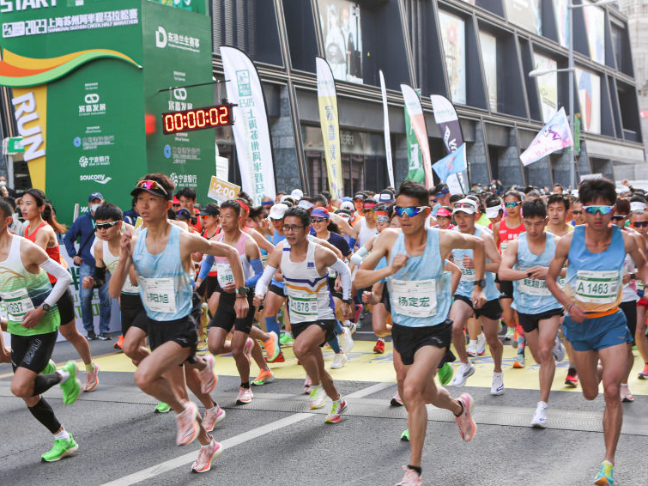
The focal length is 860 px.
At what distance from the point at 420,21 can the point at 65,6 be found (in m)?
23.9

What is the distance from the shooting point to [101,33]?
16429 mm

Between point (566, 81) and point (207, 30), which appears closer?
point (207, 30)

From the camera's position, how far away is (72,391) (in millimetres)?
6894

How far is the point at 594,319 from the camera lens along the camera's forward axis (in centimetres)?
579

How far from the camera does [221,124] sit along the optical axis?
16222 millimetres

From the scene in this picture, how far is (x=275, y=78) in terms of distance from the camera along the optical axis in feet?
89.8

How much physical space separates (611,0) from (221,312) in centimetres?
2863

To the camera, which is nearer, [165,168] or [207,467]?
[207,467]

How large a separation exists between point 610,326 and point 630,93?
65679 mm

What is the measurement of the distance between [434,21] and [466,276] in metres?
31.3

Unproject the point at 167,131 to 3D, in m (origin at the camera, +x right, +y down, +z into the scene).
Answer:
(-2.99, -2.12, 16.44)

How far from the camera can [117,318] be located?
13.7m

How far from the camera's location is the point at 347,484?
5.67 meters

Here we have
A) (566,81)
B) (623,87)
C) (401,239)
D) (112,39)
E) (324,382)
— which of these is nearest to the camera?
(401,239)

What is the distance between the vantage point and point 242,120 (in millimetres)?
17800

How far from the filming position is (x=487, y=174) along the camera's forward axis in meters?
41.5

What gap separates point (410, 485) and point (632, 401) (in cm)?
371

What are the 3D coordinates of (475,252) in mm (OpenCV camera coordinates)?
(1111, 72, 6300)

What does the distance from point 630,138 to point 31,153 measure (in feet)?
188

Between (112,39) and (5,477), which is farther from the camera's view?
(112,39)

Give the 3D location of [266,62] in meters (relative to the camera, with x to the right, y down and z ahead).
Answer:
(-1.87, -5.86, 27.91)

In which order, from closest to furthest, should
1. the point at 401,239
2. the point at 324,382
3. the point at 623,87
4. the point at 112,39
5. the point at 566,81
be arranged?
the point at 401,239
the point at 324,382
the point at 112,39
the point at 566,81
the point at 623,87
